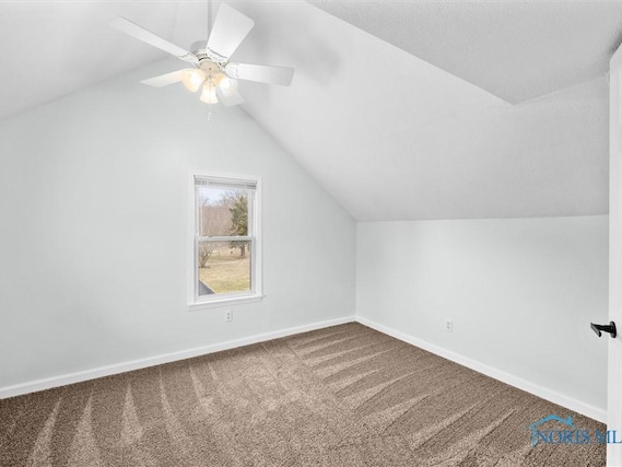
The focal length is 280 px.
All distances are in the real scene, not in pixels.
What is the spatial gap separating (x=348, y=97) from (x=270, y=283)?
2.23 metres

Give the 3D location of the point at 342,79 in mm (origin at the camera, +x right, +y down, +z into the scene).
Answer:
(229, -1141, 2114)

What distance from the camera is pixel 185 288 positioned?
2907 millimetres

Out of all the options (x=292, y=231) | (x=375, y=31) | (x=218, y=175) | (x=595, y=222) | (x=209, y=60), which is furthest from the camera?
(x=292, y=231)

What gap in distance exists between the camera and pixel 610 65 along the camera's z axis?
3.90ft

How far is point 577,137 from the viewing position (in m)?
1.73

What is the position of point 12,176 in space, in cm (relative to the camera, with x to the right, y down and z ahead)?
(-238, -45, 214)

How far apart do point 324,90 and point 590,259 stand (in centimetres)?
236

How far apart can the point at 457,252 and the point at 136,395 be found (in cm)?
324

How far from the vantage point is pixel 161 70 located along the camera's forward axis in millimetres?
2773

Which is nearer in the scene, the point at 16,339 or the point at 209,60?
the point at 209,60

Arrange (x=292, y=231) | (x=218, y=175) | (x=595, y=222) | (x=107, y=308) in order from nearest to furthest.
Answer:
(x=595, y=222) < (x=107, y=308) < (x=218, y=175) < (x=292, y=231)

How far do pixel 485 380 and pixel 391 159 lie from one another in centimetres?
216

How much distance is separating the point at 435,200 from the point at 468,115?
1.08m

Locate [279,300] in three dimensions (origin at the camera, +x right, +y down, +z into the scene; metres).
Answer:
(-0.41, 0.83, 3.54)

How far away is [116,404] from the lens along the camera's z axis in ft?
7.00

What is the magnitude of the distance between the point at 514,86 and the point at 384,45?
754 millimetres

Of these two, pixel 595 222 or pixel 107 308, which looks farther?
pixel 107 308

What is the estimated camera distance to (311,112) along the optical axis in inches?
104

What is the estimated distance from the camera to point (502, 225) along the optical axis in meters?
2.66

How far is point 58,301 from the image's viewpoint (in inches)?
91.6

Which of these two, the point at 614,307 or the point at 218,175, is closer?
the point at 614,307

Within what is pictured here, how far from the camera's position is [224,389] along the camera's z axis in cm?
239
